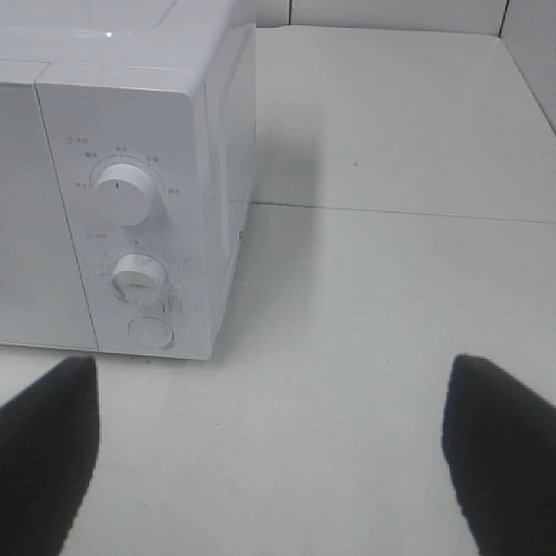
If a printed copy of the photo were rotated by 180 degrees once, where would the knob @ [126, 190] be, right or left?
Options: right | left
right
Reading the image from its top edge downward, does the knob come after the round button @ [150, 332]?
Options: no | yes
no
If I slice the image with a vertical cut through the gripper, which piece, left or right, would not contain the knob?
Options: left | right
right
If the round button @ [150, 332] were moved farther out on its current side of the gripper, which way would it go in the image, right or left?
Options: right | left
left
